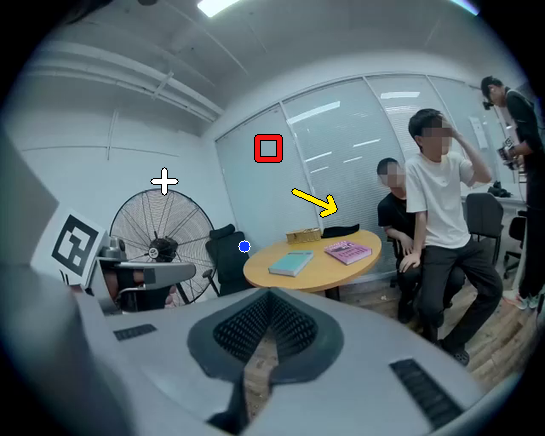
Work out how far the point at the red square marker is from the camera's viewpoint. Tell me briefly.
1.36 meters or so.
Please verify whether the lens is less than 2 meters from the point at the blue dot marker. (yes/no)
yes
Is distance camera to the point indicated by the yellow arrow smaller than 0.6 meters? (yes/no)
no
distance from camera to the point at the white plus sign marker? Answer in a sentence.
The camera is 1.14 meters from the point at the white plus sign marker.
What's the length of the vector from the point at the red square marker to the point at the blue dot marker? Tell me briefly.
Roughly 1.22 meters in a straight line.
